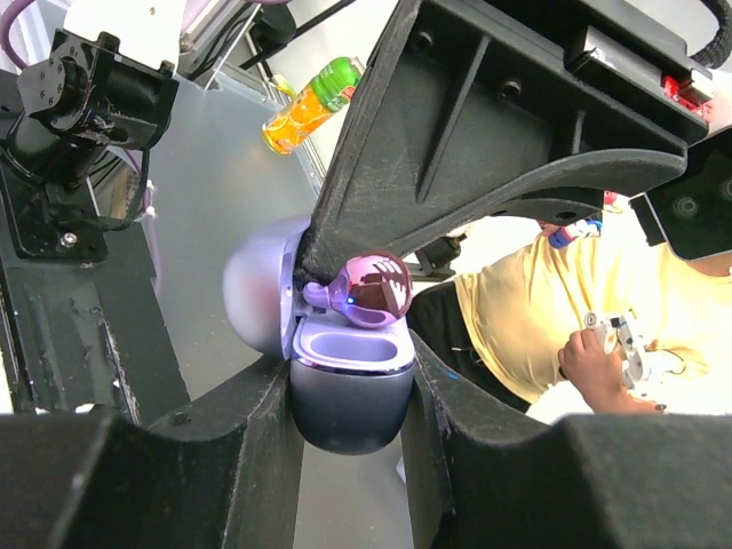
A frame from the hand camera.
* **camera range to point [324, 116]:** 71.6 centimetres
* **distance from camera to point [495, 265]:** 111.6 centimetres
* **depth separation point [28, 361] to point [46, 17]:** 18.5 centimetres
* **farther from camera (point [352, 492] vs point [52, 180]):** Point [352, 492]
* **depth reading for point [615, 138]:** 13.5 centimetres
